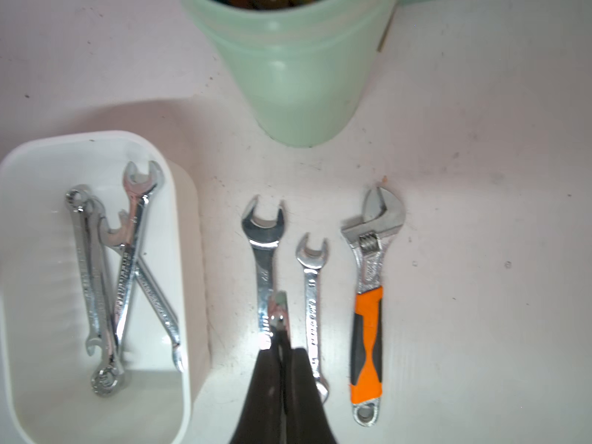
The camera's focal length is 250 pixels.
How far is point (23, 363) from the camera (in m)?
0.224
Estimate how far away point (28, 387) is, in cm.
22.5
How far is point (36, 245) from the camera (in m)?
0.240
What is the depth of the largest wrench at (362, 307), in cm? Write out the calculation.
Actual size ≈ 18.2 cm
Opposite edges: (351, 393), (378, 187)
Size in the image = √((378 - 351)² + (393 - 187)²) = 208 px
Depth = focal length × actual size / size in the image = 250 × 18.2 / 208 = 21.9 cm
